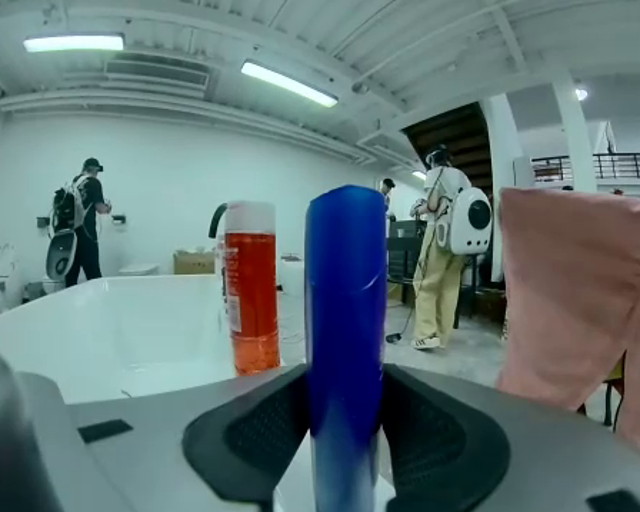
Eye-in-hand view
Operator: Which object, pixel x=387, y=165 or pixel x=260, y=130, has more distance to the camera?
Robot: pixel x=387, y=165
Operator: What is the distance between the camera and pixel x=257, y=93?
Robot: 2.67 metres
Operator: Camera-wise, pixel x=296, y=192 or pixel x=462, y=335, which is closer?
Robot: pixel x=462, y=335
